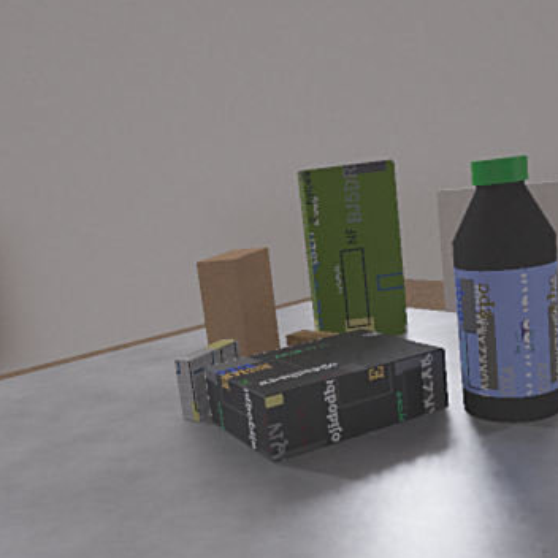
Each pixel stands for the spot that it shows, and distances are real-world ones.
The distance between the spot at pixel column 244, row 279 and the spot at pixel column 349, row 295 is 12 cm.
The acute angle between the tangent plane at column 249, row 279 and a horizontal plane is 90°.
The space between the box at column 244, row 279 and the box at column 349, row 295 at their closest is 4 cm.
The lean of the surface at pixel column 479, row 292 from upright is 0°.
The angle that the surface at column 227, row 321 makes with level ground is 90°.
